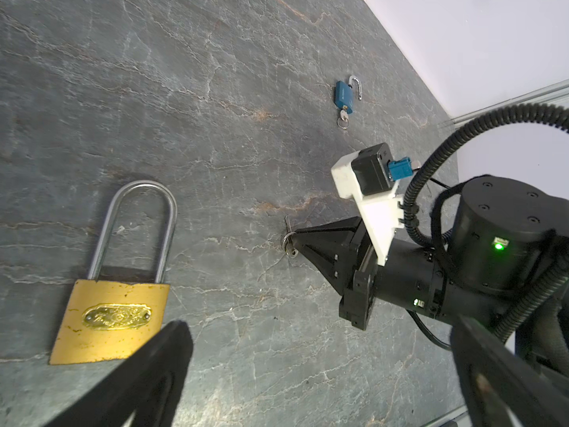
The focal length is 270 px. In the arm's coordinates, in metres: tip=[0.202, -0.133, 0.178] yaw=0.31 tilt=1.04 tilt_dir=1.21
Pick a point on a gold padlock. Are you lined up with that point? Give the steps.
Gold padlock: pixel (113, 313)
Spot straight below the gripper: (159, 302)
Error right in the picture ~ -0.027 m
Error up in the picture ~ -0.004 m
Picture right, in the arm's axes = (cos(yaw), sin(yaw)) = (cos(0.31), sin(0.31)) = (0.952, 0.305)
Picture up, in the arm's axes = (-sin(yaw), cos(yaw)) = (-0.305, 0.952)
Move = error right * picture right + error up * picture up = -0.027 * (0.952, 0.305) + (-0.004) * (-0.305, 0.952) = (-0.024, -0.012) m
New position = tip + move = (0.202, -0.133) + (-0.024, -0.012) = (0.178, -0.145) m
Length of the move = sqrt((-0.024)**2 + (-0.012)**2) = 0.027 m
Lined up (within 0.02 m)? 0.027 >= 0.02, so no
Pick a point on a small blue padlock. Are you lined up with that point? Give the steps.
Small blue padlock: pixel (343, 90)
Spot straight below the gripper: (159, 302)
Error right in the picture ~ 0.219 m
Error up in the picture ~ 0.267 m
Picture right, in the arm's axes = (cos(yaw), sin(yaw)) = (cos(0.31), sin(0.31)) = (0.952, 0.305)
Picture up, in the arm's axes = (-sin(yaw), cos(yaw)) = (-0.305, 0.952)
Move = error right * picture right + error up * picture up = 0.219 * (0.952, 0.305) + 0.267 * (-0.305, 0.952) = (0.127, 0.321) m
New position = tip + move = (0.202, -0.133) + (0.127, 0.321) = (0.329, 0.188) m
Length of the move = sqrt(0.127**2 + 0.321**2) = 0.345 m
Lined up (within 0.02 m)? 0.345 >= 0.02, so no
